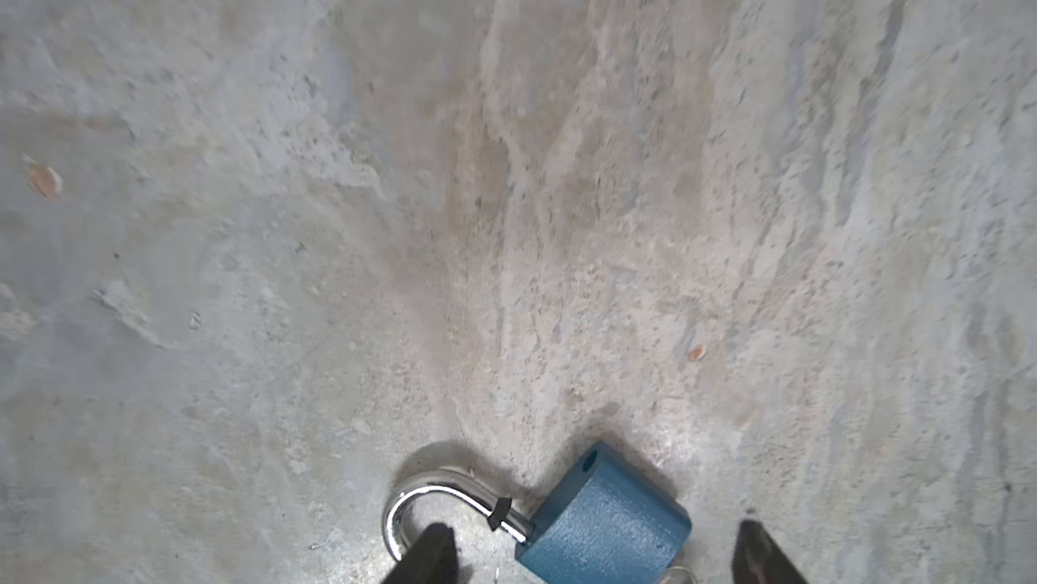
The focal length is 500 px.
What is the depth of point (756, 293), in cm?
16.5
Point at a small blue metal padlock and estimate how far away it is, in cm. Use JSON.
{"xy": [604, 537], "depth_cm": 15.7}
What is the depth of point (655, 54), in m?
0.152
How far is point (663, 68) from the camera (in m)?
0.152
